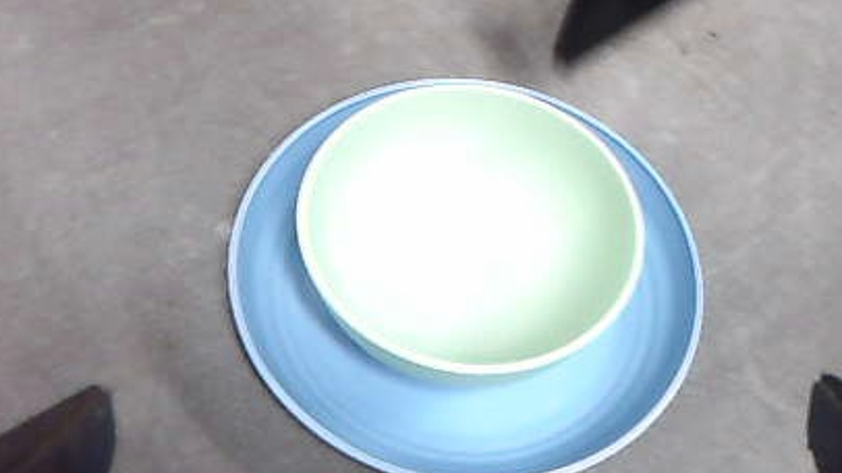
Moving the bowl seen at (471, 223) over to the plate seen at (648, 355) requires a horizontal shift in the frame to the right.
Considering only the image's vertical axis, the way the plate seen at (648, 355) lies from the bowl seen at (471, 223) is down.
